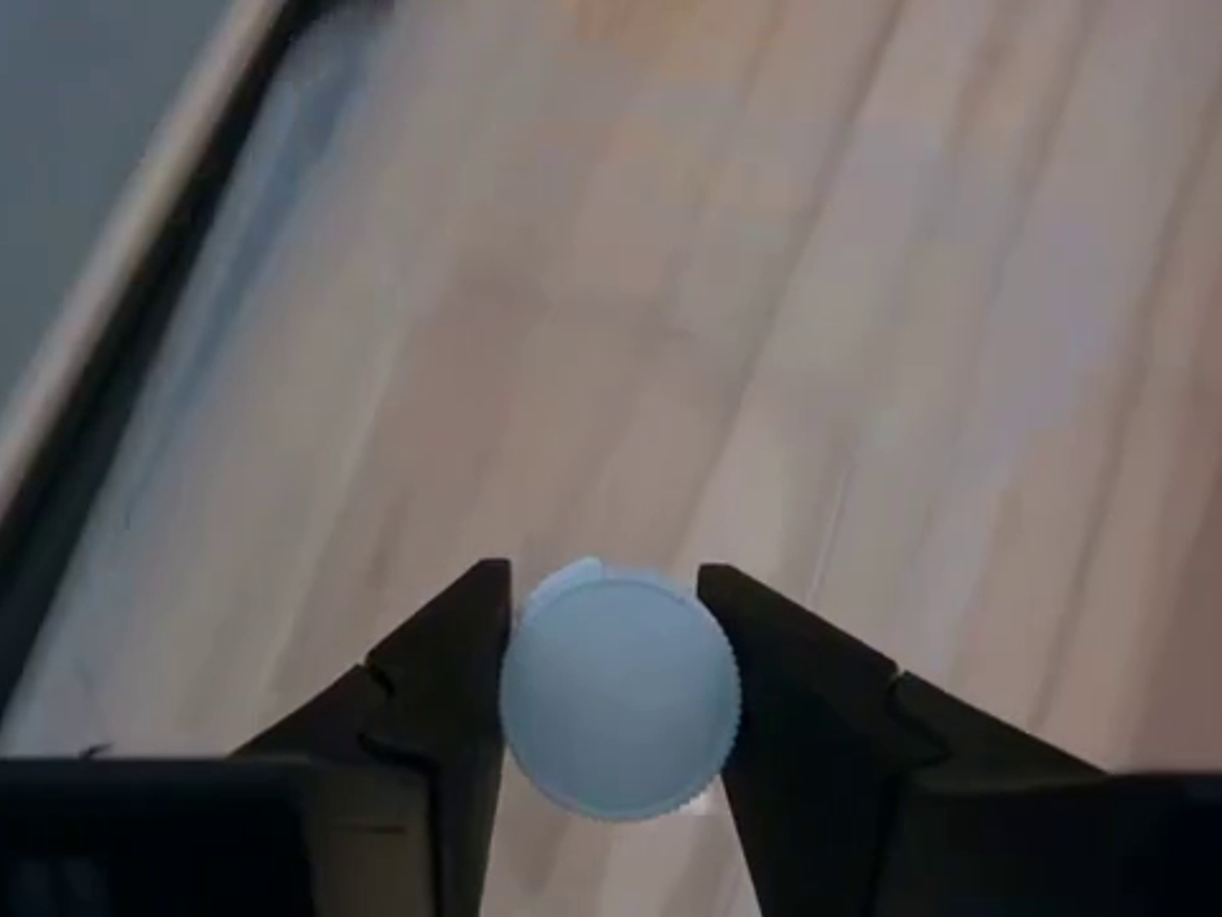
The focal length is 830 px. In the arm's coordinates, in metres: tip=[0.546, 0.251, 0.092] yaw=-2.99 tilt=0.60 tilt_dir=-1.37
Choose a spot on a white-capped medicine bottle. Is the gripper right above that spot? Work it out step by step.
White-capped medicine bottle: pixel (612, 694)
Spot straight below the gripper: (619, 609)
Error right in the picture ~ -0.002 m
Error up in the picture ~ -0.011 m
Picture right, in the arm's axes = (cos(yaw), sin(yaw)) = (cos(-2.99), sin(-2.99)) = (-0.989, -0.151)
Picture up, in the arm's axes = (-sin(yaw), cos(yaw)) = (0.151, -0.989)
Move = error right * picture right + error up * picture up = -0.002 * (-0.989, -0.151) + (-0.011) * (0.151, -0.989) = (0.000, 0.011) m
Goal = tip + move = (0.546, 0.251) + (0.000, 0.011) = (0.546, 0.262) m
Length of the move = sqrt(0.000**2 + 0.011**2) = 0.011 m
Lined up (within 0.02 m)? 0.011 < 0.02, so yes
